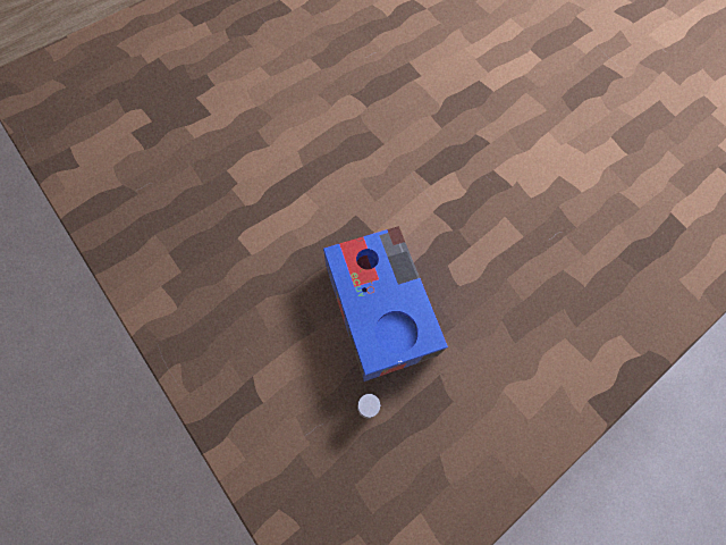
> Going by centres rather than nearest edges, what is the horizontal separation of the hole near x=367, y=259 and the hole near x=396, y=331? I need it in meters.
Roughly 0.061 meters
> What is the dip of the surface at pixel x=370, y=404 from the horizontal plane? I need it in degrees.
Roughly 0°
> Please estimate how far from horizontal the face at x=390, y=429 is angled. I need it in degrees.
Roughly 0°
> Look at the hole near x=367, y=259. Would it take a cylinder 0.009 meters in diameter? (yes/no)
Yes
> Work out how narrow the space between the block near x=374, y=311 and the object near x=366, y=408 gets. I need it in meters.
Roughly 0.012 meters
